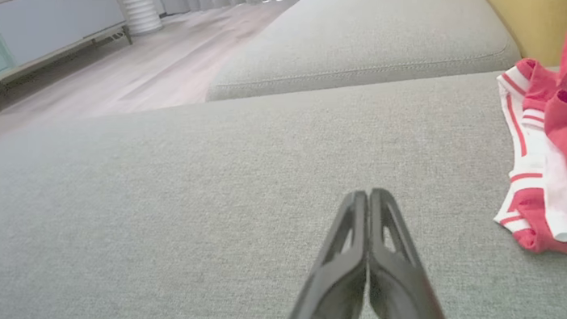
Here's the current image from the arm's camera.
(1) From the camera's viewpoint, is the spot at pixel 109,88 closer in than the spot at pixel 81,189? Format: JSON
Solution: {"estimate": false}
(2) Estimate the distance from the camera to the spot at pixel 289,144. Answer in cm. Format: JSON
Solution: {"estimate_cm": 34.1}
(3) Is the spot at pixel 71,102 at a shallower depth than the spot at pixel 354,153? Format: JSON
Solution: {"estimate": false}
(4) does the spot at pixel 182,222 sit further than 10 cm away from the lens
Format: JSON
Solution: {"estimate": true}
